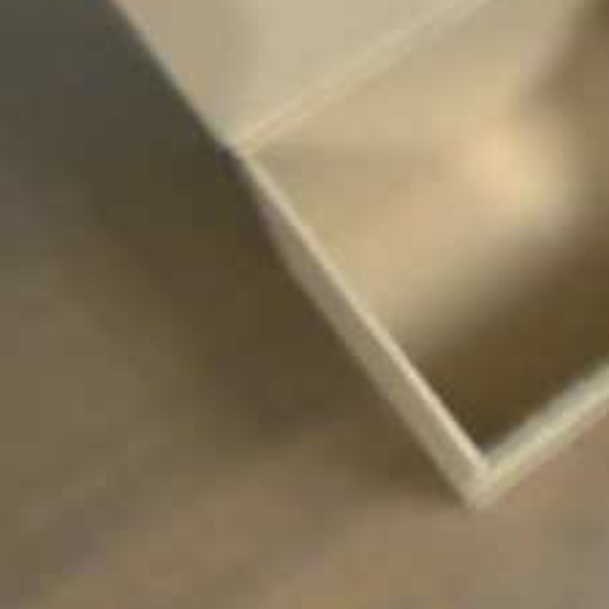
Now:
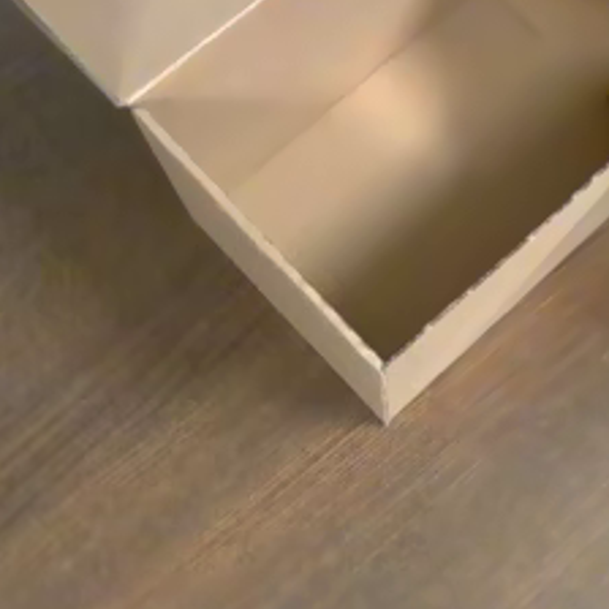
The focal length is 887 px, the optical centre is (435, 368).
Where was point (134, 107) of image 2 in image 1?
[240, 150]
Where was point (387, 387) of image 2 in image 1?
[481, 477]
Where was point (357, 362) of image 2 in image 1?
[451, 448]
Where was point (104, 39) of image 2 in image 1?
[221, 77]
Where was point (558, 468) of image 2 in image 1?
out of view
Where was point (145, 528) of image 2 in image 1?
[203, 590]
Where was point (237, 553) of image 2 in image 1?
out of view
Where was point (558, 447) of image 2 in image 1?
out of view
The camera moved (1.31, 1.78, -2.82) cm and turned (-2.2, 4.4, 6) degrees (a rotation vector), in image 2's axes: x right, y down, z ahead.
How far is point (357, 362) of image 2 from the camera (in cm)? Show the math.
In image 1: (451, 448)
Lens distortion: small
With the camera's turn undone = (451, 448) rotated by (2.2, -4.4, -6) degrees = (389, 415)
Parallax in y = 415 - 362 = 53 px
Pixels from centre = 415 - 368 = 47 px
Depth = (focal length · move down - pixels from centre · move ahead) / parallax = (887 · 1.78 - 47 · (-2.82)) / 53 = (1578.86 - (-132.54)) / 53 = 1711.4 / 53 = 32.3 cm
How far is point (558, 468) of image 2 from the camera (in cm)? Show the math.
In image 1: out of view, so can't triangulate
Depth by eye ≈ 39.0 cm
